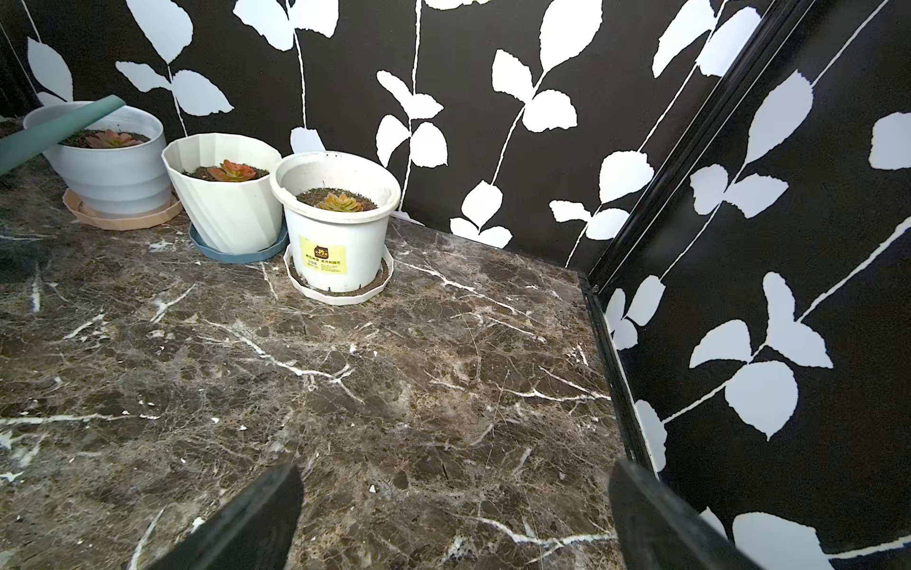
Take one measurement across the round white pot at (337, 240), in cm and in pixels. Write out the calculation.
True size ≈ 15.2 cm
Edge pixels: (288, 233), (399, 200)
Apparent size = √((399 - 288)² + (233 - 200)²) = 116 px
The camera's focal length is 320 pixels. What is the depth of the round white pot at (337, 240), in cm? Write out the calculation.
Depth = focal length × true size / apparent size = 320 × 15.2 / 116 = 41.9 cm
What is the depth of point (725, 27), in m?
0.462
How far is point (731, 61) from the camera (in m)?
0.486
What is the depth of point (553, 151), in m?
0.593
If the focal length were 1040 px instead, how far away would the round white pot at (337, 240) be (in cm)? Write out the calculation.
Depth = focal length × true size / apparent size = 1040 × 15.2 / 116 = 136.3 cm
